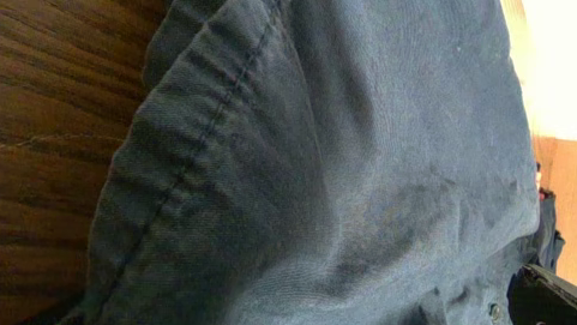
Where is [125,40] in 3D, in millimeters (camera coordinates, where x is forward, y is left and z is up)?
(93, 37, 28)

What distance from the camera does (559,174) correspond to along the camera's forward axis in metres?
0.93

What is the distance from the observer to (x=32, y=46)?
0.08m

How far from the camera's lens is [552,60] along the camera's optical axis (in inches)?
21.28

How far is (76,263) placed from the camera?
9.2 centimetres

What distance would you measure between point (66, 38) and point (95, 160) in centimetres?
2.6

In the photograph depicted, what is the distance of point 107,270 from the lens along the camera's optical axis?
0.09 meters

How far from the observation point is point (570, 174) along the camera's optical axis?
2.998 feet

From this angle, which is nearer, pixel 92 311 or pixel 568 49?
pixel 92 311

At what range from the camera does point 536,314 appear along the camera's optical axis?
8.0cm

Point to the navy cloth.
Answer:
[337, 173]

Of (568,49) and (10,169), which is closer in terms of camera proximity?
(10,169)

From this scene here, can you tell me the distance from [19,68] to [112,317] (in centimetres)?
5.3

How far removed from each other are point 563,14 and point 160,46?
20.23 inches

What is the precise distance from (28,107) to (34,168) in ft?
0.04

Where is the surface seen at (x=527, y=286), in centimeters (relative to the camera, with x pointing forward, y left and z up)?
(8.4, -5.4, -2.8)

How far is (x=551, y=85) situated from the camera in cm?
62.1

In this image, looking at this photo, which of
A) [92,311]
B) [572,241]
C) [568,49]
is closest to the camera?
[92,311]
